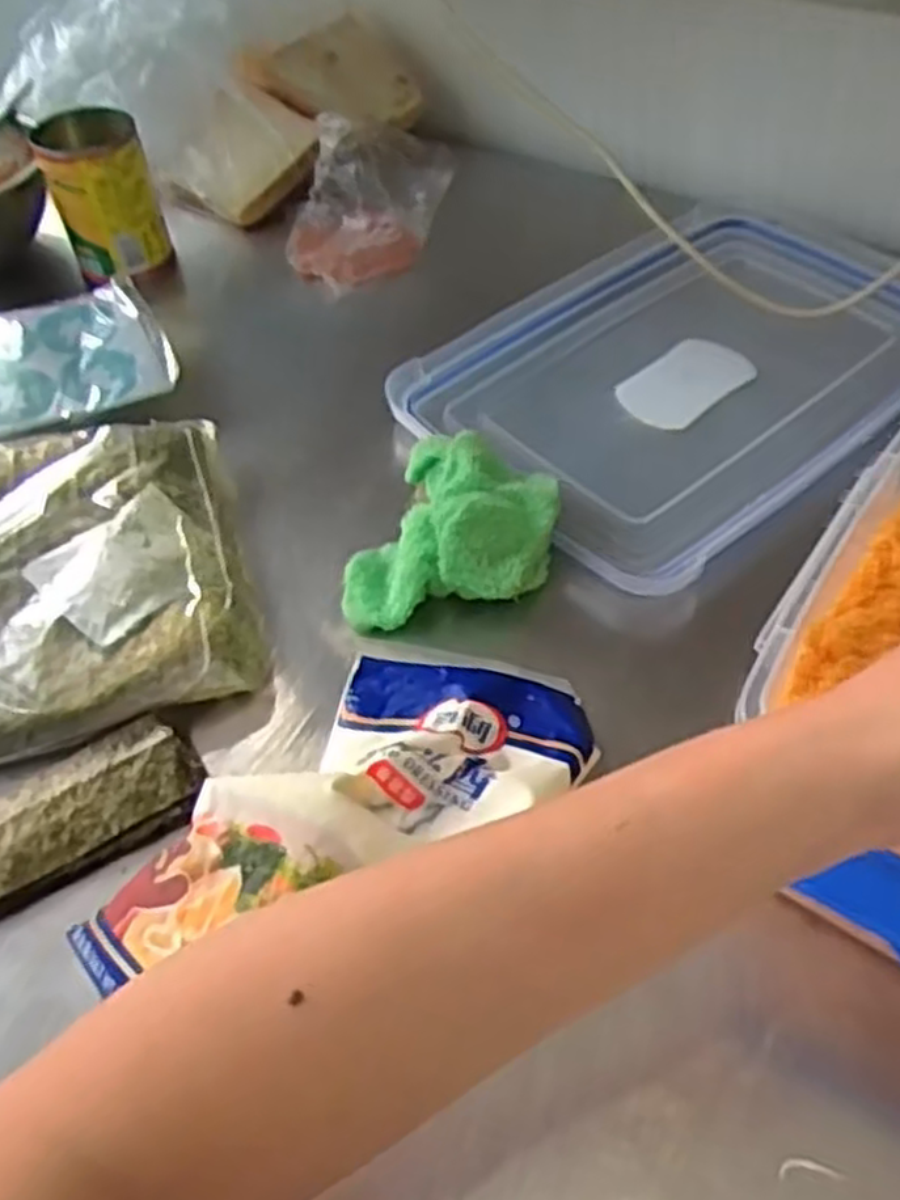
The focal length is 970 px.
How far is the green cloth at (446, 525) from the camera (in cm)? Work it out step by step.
Edges: (344, 566), (550, 566)
True size ≈ 11.1 cm
Size in pixels = 550 - 344 = 206 px
Distance = focal length * true size / size in pixels = 970 * 11.1 / 206 = 52.3 cm
